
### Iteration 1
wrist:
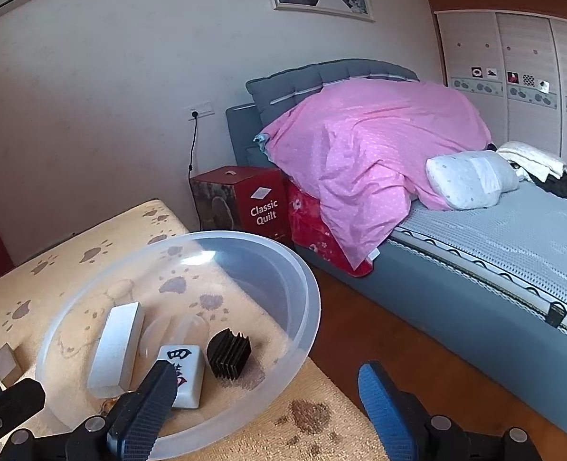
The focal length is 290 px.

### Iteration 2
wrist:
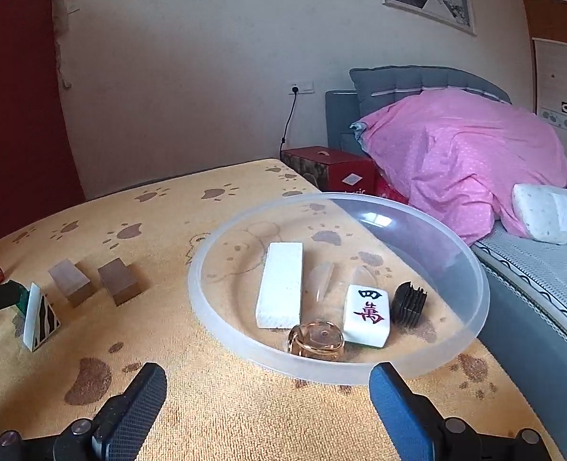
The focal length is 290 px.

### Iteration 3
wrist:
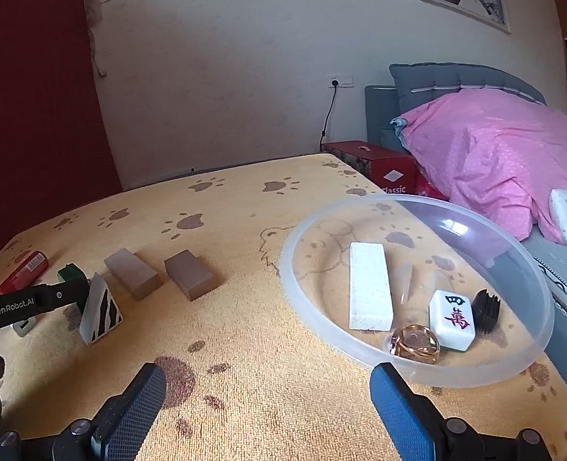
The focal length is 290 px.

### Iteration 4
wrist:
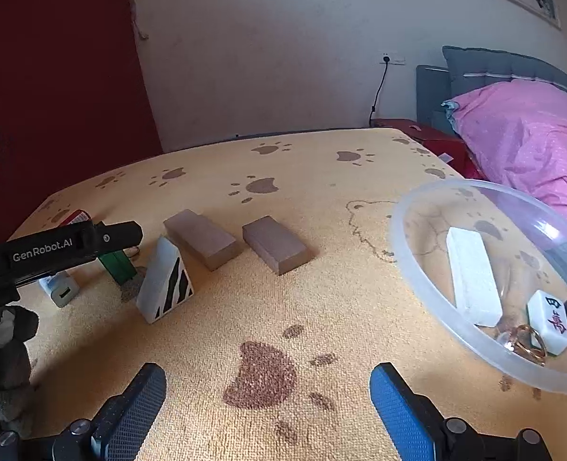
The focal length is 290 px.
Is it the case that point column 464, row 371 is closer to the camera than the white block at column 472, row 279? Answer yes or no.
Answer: yes
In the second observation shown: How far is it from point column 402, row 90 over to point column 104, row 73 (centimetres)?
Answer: around 176.0cm
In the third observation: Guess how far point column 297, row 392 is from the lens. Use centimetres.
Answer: around 15.3cm
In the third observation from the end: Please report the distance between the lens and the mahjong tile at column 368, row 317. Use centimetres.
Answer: around 17.1cm
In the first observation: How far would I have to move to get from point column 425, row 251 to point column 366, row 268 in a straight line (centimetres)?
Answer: around 28.6cm
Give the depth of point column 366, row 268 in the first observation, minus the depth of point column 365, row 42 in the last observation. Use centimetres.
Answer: -23.7cm
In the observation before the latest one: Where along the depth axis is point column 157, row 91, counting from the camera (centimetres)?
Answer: around 144.2cm
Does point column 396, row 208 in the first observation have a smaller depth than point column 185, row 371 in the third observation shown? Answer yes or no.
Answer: no
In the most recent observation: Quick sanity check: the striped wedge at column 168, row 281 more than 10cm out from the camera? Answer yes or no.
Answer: yes
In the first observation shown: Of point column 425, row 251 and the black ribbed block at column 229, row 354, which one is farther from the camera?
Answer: point column 425, row 251
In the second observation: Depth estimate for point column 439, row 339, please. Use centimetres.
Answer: around 17.3cm
